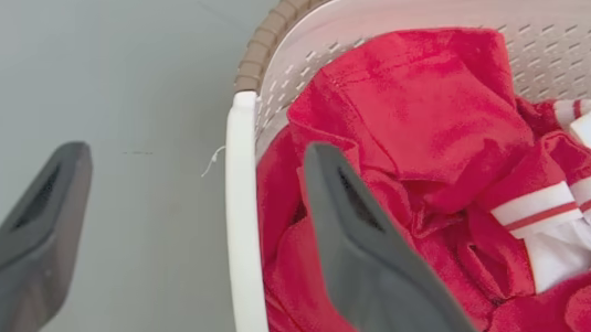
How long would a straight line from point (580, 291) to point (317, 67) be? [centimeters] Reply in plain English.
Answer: Close to 14.7 centimeters.
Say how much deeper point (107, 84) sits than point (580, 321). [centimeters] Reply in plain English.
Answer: Point (107, 84) is farther by 7.5 centimeters.
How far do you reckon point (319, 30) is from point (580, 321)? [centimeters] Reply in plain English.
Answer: Estimated: 16.6 centimeters.
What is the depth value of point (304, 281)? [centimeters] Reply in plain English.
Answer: Roughly 23.9 centimeters.
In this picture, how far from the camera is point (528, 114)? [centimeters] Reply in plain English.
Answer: Close to 29.8 centimeters.
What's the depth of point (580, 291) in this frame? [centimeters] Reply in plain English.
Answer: It's about 26.1 centimeters away.
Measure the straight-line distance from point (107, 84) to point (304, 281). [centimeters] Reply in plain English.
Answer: Roughly 18.6 centimeters.
